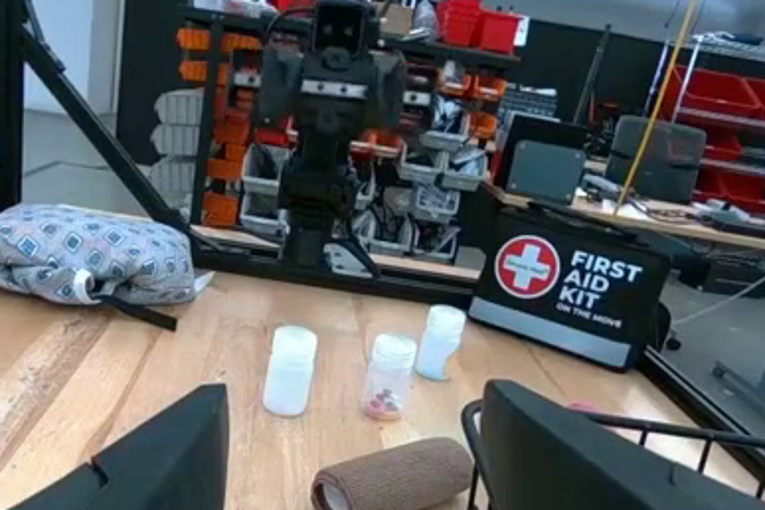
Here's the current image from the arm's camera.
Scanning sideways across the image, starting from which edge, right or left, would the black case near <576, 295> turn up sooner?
right
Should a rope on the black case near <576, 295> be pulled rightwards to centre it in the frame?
no
